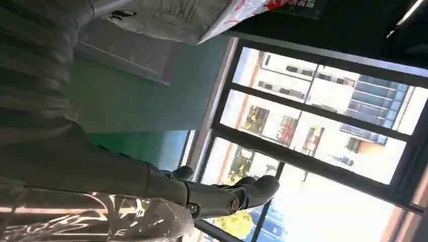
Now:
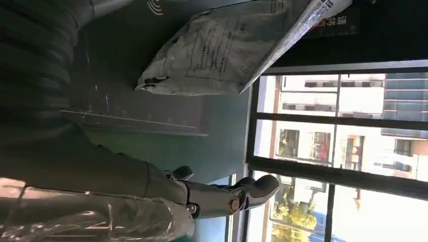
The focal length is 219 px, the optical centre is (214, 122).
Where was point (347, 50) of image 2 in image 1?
[307, 32]
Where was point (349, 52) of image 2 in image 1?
[308, 34]
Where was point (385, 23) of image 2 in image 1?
[343, 15]
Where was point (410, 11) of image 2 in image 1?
[364, 10]
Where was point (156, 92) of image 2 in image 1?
[121, 26]
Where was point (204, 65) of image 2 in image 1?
[172, 11]
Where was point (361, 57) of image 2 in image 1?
[316, 41]
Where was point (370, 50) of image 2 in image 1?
[325, 37]
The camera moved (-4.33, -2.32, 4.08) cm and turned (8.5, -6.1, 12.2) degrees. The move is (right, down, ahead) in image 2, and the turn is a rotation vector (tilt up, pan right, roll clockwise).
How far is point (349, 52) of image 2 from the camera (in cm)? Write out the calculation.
In image 1: (308, 34)
Lens distortion: small
With the camera's turn undone = (308, 34) rotated by (-8.5, 6.1, -12.2) degrees = (313, 47)
Parallax in x = 313 - 349 = -36 px
Pixels from centre = 313 - 214 = 99 px
Depth = (focal length · move right - pixels from centre · move ahead) / parallax = (219 · (-4.33) - 99 · 4.08) / (-36) = (-948.27 - 403.92) / (-36) = -1352.19 / (-36) = 37.6 cm
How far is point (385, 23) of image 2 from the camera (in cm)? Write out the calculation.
In image 1: (343, 15)
Lens distortion: small
With the camera's turn undone = (343, 15) rotated by (-8.5, 6.1, -12.2) degrees = (343, 21)
Parallax in x = 343 - 385 = -42 px
Pixels from centre = 343 - 214 = 129 px
Depth = (focal length · move right - pixels from centre · move ahead) / parallax = (219 · (-4.33) - 129 · 4.08) / (-42) = (-948.27 - 526.32) / (-42) = -1474.59 / (-42) = 35.1 cm
